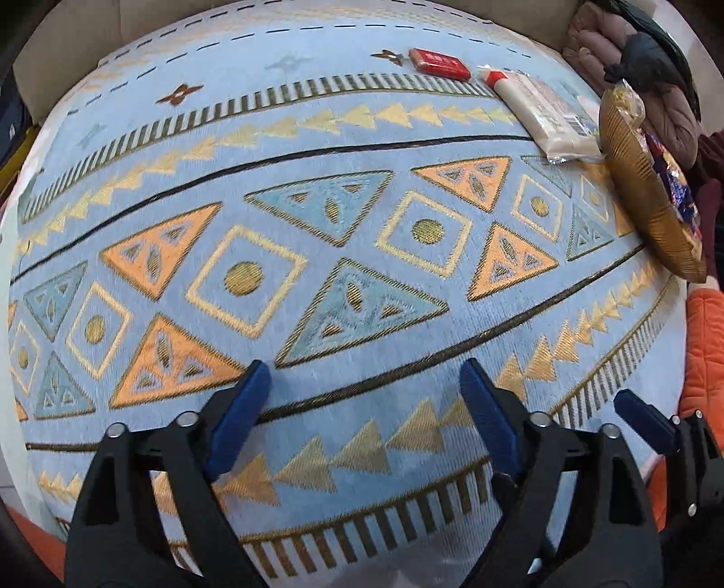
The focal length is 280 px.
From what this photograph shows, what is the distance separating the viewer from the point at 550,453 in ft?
0.178

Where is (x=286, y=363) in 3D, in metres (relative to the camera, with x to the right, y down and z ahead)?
(-0.033, 0.031, 0.114)

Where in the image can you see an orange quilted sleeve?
(706, 353)

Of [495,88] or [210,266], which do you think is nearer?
[210,266]

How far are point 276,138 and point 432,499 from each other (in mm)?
211

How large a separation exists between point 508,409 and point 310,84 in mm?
229

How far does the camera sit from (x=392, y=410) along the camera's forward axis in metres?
0.114

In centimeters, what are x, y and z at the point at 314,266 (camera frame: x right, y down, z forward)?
(-2.2, -1.1, 12.8)

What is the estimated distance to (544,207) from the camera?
0.165 meters

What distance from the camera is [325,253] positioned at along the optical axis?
130 mm

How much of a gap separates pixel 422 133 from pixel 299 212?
10.3cm

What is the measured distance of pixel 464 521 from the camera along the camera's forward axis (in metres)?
0.098

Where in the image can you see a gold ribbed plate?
[634,180]

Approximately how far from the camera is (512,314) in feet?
0.444

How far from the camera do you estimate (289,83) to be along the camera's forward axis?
0.163m

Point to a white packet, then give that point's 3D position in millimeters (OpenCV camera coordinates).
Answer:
(543,113), at (160, -158, 171)

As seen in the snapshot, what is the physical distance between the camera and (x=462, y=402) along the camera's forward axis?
0.388ft

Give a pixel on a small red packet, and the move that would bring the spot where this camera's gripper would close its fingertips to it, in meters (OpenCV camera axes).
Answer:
(439, 63), offset (0.070, -0.243, 0.054)

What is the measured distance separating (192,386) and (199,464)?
0.196ft

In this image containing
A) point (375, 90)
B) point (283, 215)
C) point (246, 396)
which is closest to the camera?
point (246, 396)

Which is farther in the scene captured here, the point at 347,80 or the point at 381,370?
the point at 347,80
